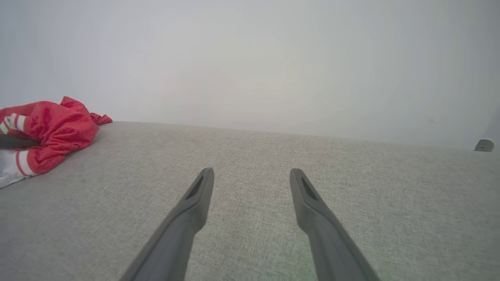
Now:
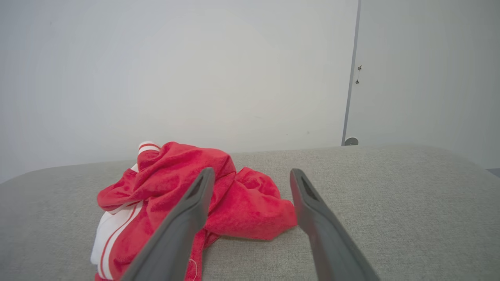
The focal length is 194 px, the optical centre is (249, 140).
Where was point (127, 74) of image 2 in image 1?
[191, 18]
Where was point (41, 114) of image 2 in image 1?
[103, 63]
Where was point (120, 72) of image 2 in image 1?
[184, 15]
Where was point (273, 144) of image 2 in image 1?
[366, 133]
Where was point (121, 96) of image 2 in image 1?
[182, 47]
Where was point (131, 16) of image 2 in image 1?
out of view
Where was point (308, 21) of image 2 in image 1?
out of view
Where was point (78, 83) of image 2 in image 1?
[138, 28]
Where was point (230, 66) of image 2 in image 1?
[332, 10]
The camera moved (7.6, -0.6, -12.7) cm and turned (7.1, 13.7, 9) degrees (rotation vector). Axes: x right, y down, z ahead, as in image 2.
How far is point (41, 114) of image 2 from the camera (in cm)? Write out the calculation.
Match in image 1: (103, 63)
Lens distortion: too large to triangulate
Depth by eye ≈ 61.2 cm
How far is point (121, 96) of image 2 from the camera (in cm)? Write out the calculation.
Match in image 1: (182, 47)
Lens distortion: small
Without the rotation = (182, 47) rotated by (-7.1, -13.7, -9) degrees = (116, 81)
Disparity in y = 81 - 96 = -15 px
Pixels from centre = 81 - 140 = -59 px
Depth = (focal length × move down - pixels from centre × move ahead) / disparity = (194 × (-0.6) - (-59) × (-12.7)) / (-15) = (-116.4 - 749.3) / (-15) = -865.7 / (-15) = 57.7 cm
